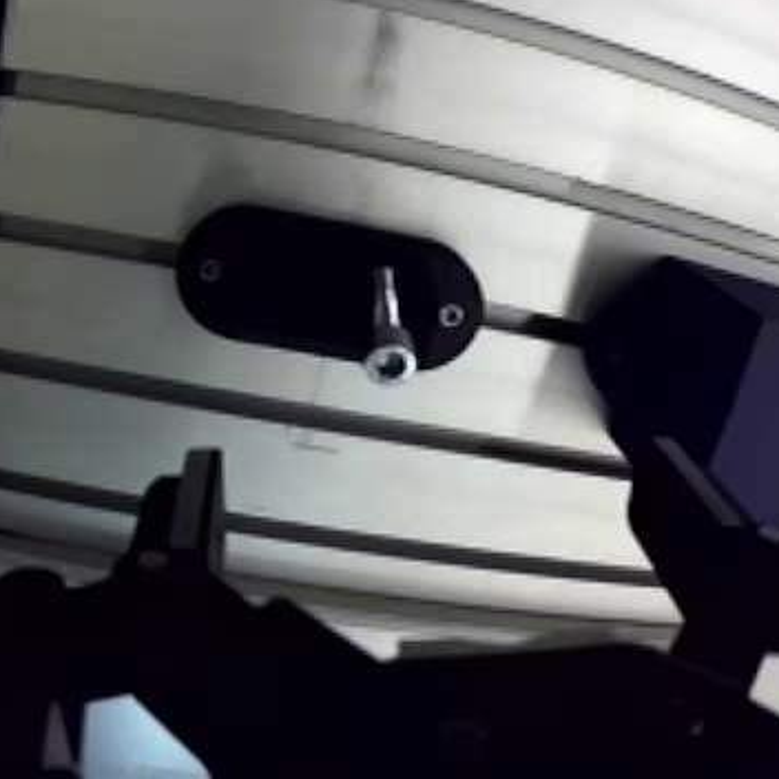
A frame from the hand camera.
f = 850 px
grip width for the black oval holder (millimetres) = 45
the black oval holder max extent (millimetres) = 106
estimated depth of the dark cube-shaped block (millimetres) = 230
3D dist the bolt seen at (388,328) to the dark cube-shaped block seen at (777,390) (millimetres) = 124
the black oval holder seen at (257,291) → the slotted table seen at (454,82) length (millimetres) = 95
sensor-to-slotted table distance (millimetres) = 264
